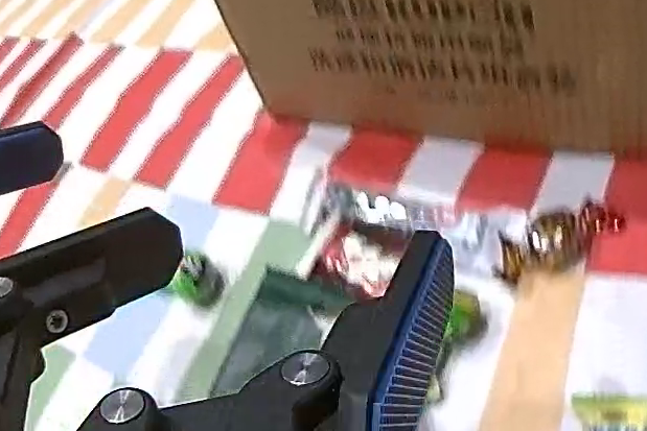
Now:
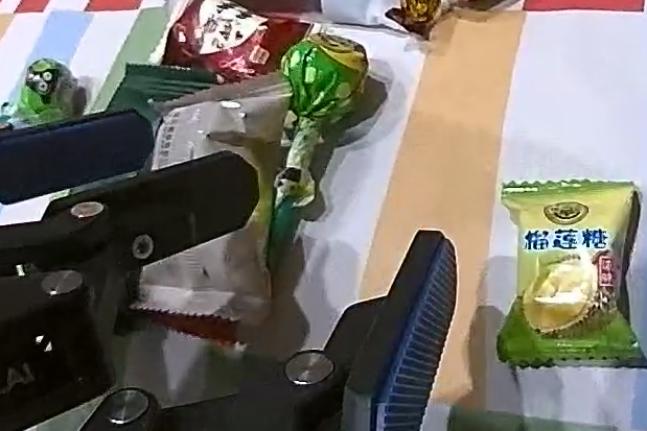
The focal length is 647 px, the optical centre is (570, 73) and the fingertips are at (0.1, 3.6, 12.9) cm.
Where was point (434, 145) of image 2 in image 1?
[521, 363]
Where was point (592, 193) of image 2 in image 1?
[629, 403]
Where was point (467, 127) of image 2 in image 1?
[545, 353]
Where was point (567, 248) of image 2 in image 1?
out of view
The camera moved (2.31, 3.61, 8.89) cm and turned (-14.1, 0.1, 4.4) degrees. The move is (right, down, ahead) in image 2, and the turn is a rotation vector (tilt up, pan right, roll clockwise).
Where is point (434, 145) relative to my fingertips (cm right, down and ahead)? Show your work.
Match in image 1: (521, 363)
Lens distortion: significant, but it mostly cancels in the depth
Without the rotation = (521, 363) rotated by (14.1, -0.1, -4.4) degrees = (538, 190)
Shift in x = 538 - 434 = 104 px
Pixels from centre = 538 - 570 = -32 px
Depth = (focal length * move right - pixels from centre * move ahead) / shift = (647 * 2.31 - (-32) * 8.89) / 104 = (1494.57 - (-284.48)) / 104 = 1779.05 / 104 = 17.1 cm
Right of the camera = (x - centre x) * depth / focal length = (434 - 570) * 17.1 / 647 = -3.6 cm
Down from the camera = (y - centre y) * depth / focal length = (145 - 73) * 17.1 / 647 = 1.9 cm
Offset = (right, down, depth) - fingertips = (-3.6, 1.9, 17.1) - (0.1, 3.6, 12.9) = (-3.7, -1.7, 4.2) cm
Between the fingers? no
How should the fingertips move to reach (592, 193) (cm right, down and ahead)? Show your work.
Match in image 1: (629, 403)
Lens distortion: too large to triangulate
Depth by eye ≈ 14.4 cm
Right of the camera = (x - centre x) * depth / focal length = (592 - 570) * 14.4 / 647 = 0.5 cm
Down from the camera = (y - centre y) * depth / focal length = (193 - 73) * 14.4 / 647 = 2.7 cm
Offset = (right, down, depth) - fingertips = (0.5, 2.7, 14.4) - (0.1, 3.6, 12.9) = (0.4, -0.9, 1.5) cm
Between the fingers? no
